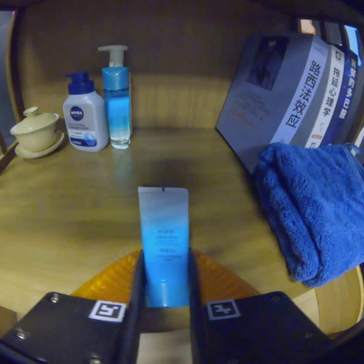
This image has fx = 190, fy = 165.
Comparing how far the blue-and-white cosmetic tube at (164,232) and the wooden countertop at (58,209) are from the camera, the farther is the wooden countertop.
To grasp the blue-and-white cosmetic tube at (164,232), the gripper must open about 35 mm.
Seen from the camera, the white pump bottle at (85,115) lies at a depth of 235 mm.
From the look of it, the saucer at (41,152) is 252 mm from the camera.
